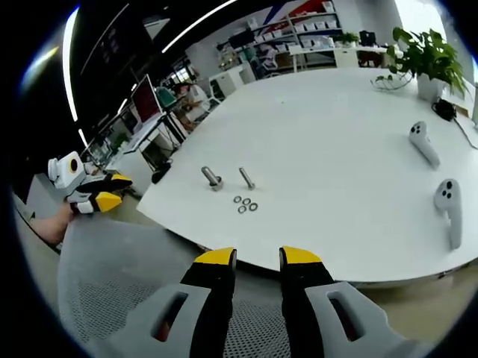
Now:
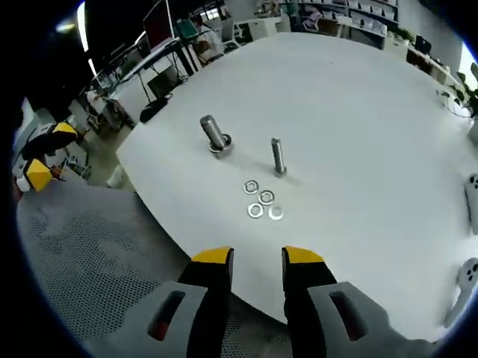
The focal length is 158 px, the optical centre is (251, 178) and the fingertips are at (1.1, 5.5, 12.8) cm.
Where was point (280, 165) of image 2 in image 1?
[249, 183]
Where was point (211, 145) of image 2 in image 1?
[210, 183]
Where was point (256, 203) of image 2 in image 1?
[241, 207]
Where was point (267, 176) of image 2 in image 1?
[245, 191]
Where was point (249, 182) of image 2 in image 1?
[235, 198]
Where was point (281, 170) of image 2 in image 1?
[251, 185]
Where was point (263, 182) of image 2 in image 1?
[243, 195]
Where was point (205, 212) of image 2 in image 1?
[214, 221]
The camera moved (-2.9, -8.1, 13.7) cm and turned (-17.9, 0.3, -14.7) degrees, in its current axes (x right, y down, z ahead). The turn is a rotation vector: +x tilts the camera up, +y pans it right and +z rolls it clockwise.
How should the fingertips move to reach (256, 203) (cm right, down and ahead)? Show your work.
In image 1: (241, 207)
Lens distortion: small
Without the rotation = (241, 207) rotated by (17.9, -0.3, 14.7) degrees = (240, 154)
Parallax in y = 154 - 203 = -49 px
Pixels from centre = 154 - 178 = -24 px
Depth = (focal length × move down - pixels from centre × move ahead) / parallax = (158 × (-8.1) - (-24) × 13.7) / (-49) = (-1279.8 - (-328.8)) / (-49) = -951 / (-49) = 19.4 cm
Right of the camera = (x - centre x) × depth / focal length = (256 - 251) × 19.4 / 158 = 0.6 cm
Down from the camera = (y - centre y) × depth / focal length = (203 - 178) × 19.4 / 158 = 3.1 cm
From the fingertips = (right, down, depth) - fingertips = (0.6, 3.1, 19.4) - (1.1, 5.5, 12.8) = (-0.5, -2.4, 6.6) cm
Is that point where the fingertips would close? no
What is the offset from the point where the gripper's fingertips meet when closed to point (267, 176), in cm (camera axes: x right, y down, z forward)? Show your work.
In image 1: (245, 191)
Lens distortion: small
Without the rotation = (245, 191) rotated by (17.9, -0.3, 14.7) degrees = (247, 139)
Parallax in y = 139 - 176 = -37 px
Pixels from centre = 139 - 178 = -39 px
Depth = (focal length × move down - pixels from centre × move ahead) / parallax = (158 × (-8.1) - (-39) × 13.7) / (-37) = (-1279.8 - (-534.3)) / (-37) = -745.5 / (-37) = 20.1 cm
Right of the camera = (x - centre x) × depth / focal length = (267 - 251) × 20.1 / 158 = 2.0 cm
Down from the camera = (y - centre y) × depth / focal length = (176 - 178) × 20.1 / 158 = -0.3 cm
From the fingertips = (right, down, depth) - fingertips = (2.0, -0.3, 20.1) - (1.1, 5.5, 12.8) = (0.9, -5.8, 7.3) cm
Is that point where the fingertips would close? no
